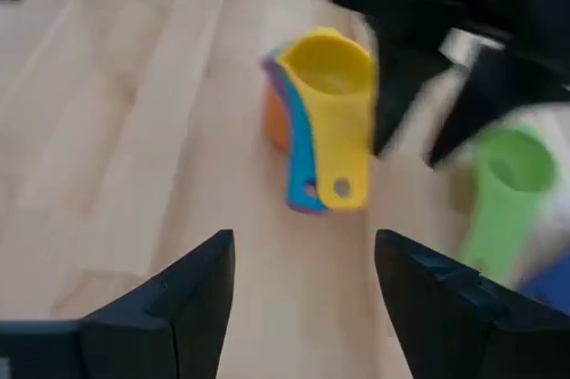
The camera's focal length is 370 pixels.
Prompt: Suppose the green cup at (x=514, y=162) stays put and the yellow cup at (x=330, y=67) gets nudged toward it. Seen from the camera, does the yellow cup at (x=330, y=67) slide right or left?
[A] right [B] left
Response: [A] right

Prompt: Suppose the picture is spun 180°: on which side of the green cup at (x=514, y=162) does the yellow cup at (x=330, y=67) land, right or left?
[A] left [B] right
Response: [B] right

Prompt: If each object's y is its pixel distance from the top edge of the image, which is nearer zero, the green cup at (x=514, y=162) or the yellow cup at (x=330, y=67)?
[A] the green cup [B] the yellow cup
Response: [B] the yellow cup

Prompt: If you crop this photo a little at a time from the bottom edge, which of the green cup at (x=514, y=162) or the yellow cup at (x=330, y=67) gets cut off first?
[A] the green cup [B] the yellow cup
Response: [A] the green cup

